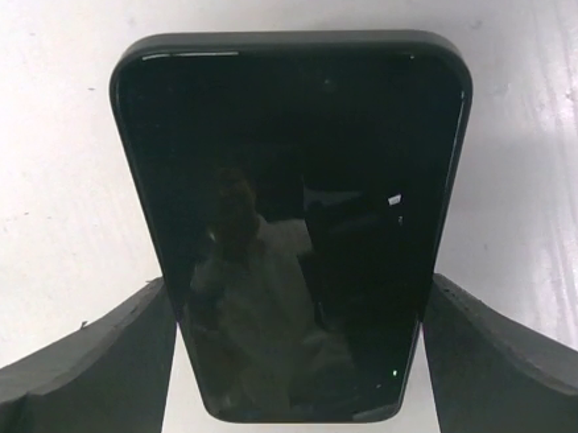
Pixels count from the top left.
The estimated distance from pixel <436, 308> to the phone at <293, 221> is 1.8 inches.
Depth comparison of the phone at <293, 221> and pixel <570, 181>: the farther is pixel <570, 181>.
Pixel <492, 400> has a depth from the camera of 3.7 inches.
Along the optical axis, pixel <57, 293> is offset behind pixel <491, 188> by 2.9 inches.
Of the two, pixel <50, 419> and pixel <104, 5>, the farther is pixel <104, 5>.
